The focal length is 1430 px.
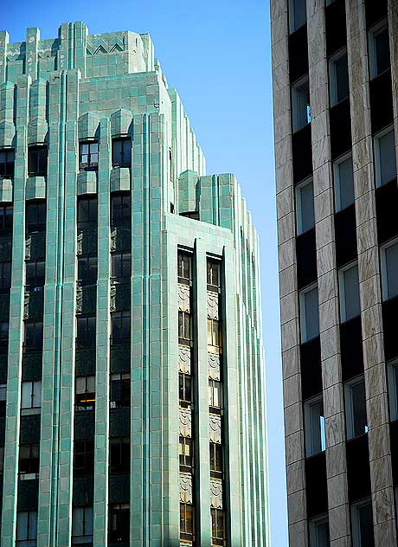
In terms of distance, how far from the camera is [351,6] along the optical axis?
67.9 meters

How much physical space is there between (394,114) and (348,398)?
41.6 feet

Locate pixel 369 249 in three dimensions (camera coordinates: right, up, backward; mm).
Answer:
(7432, 1040, -62594)

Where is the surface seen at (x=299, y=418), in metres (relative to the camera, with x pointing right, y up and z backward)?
(4.56, -6.56, -64.81)

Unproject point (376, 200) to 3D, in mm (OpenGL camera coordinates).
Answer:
(7846, 3226, -63188)

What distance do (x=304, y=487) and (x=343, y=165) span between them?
14949 millimetres

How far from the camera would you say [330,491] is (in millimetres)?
61281

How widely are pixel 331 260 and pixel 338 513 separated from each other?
1166 centimetres

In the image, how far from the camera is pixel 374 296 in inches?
2419

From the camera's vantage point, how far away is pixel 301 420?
6475 cm

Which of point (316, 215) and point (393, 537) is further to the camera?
point (316, 215)

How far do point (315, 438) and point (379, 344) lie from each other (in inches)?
238

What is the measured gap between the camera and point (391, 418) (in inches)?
2312

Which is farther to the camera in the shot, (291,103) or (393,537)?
(291,103)

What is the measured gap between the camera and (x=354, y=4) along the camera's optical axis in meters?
67.7

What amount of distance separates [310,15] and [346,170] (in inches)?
380

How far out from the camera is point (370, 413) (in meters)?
59.6

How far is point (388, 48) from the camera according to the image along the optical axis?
65500 mm

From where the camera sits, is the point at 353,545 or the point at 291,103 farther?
the point at 291,103

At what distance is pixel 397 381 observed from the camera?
5953 cm

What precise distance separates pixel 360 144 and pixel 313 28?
8.76 meters
